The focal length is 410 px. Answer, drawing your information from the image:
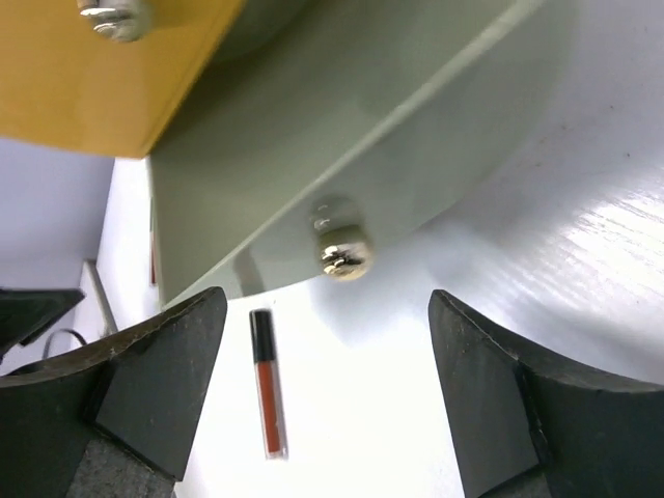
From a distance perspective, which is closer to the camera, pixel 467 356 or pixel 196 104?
pixel 467 356

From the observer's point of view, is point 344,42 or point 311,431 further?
point 311,431

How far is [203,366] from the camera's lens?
0.13m

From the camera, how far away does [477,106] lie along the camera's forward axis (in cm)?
10.2

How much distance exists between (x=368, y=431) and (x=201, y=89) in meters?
0.23

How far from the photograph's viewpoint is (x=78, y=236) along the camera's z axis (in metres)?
0.73

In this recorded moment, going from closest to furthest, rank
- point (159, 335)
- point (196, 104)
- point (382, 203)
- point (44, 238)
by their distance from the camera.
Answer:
point (159, 335) < point (382, 203) < point (196, 104) < point (44, 238)

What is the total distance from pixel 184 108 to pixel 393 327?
18.7 centimetres

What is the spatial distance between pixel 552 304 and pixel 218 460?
320mm

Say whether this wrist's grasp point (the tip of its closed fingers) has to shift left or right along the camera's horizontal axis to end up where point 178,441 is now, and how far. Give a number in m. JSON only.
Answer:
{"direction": "left", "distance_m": 0.038}

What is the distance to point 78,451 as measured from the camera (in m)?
0.07

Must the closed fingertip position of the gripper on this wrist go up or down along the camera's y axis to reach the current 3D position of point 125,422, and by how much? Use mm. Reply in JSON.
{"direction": "down", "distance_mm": 17}

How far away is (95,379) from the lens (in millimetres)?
73

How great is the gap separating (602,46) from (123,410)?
7.45 inches

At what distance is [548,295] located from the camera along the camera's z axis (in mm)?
159

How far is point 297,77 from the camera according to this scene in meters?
0.25

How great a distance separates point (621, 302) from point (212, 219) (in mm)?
199

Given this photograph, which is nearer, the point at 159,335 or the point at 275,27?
the point at 159,335

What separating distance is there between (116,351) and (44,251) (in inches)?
30.87

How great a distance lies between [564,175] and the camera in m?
0.16

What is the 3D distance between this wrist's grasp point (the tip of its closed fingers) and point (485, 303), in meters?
0.08

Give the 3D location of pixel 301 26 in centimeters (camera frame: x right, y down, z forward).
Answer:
(-2.5, -13.8, 25.4)

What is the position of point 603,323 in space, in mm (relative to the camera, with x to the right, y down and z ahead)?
(94, 28, 145)

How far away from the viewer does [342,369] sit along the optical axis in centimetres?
24.3

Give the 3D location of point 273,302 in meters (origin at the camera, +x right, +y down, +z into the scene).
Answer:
(-0.050, 0.042, 0.301)

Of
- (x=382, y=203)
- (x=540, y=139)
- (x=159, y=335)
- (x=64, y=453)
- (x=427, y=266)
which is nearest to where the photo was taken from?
(x=64, y=453)

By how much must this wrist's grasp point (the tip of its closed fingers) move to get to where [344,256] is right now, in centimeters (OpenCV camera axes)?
(0.7, -1.5, 0.7)
